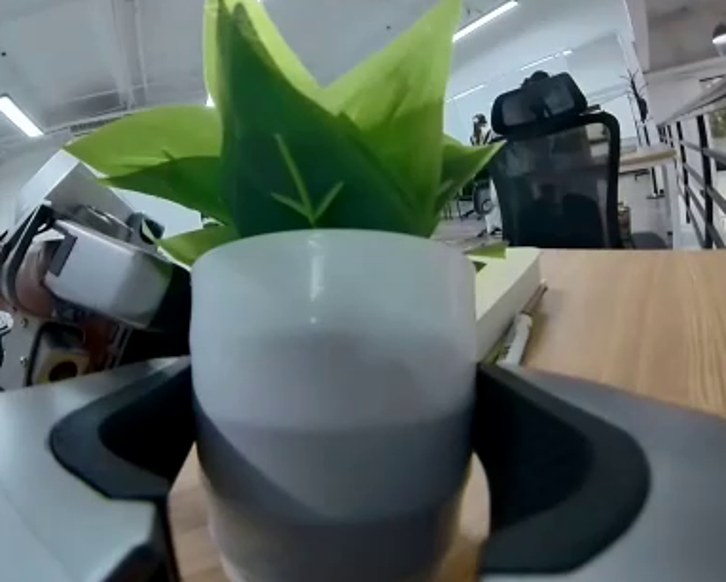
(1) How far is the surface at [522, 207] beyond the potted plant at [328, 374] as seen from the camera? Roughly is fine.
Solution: by 94 centimetres
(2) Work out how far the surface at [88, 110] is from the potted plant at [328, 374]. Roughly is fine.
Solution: approx 556 centimetres
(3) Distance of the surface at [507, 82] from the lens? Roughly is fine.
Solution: Its depth is about 372 centimetres.
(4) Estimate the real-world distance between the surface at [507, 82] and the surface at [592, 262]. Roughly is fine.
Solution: I'd say 519 centimetres.
